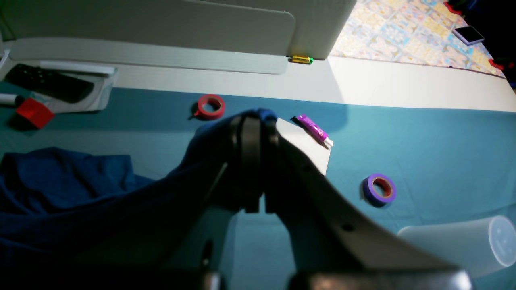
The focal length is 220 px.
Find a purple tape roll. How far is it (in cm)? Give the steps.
Position in the image: (379, 189)
Edge pixels: (369, 176), (387, 203)
Size in the image = √((387 - 369)² + (203 - 176)²) = 32 px
Actual size ≈ 5.2 cm
Depth = focal length × actual size / size in the image = 220 × 5.2 / 32 = 35.8 cm
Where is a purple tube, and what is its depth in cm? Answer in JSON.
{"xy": [314, 129], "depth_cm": 41.9}
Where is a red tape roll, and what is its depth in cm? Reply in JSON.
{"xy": [210, 105], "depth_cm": 41.2}
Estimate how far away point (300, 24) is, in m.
0.465
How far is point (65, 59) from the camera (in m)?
0.413
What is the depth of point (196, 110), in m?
0.406
